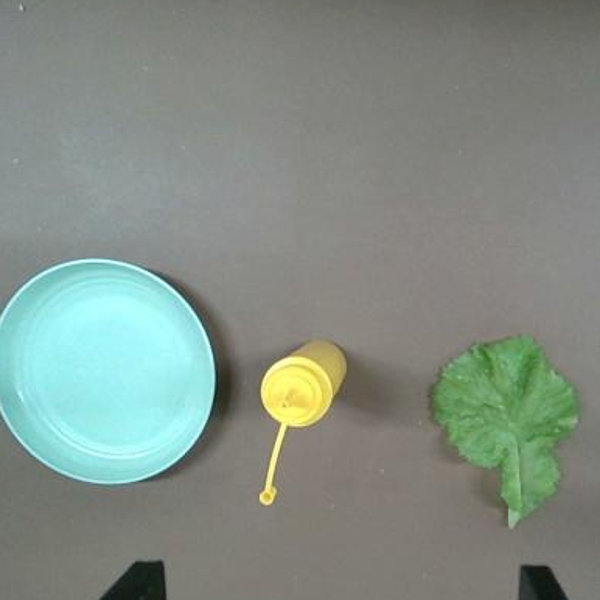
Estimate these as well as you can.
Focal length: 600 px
Question: After rotating the picture half a turn, is the yellow squeeze bottle at pixel [299, 389] on the right or left of the lettuce leaf?
Options: left | right
Answer: right

Question: Counting the lettuce leaf and the yellow squeeze bottle at pixel [299, 389], how many lie further left in the image than the yellow squeeze bottle at pixel [299, 389]: none or one?
Options: one | none
Answer: none

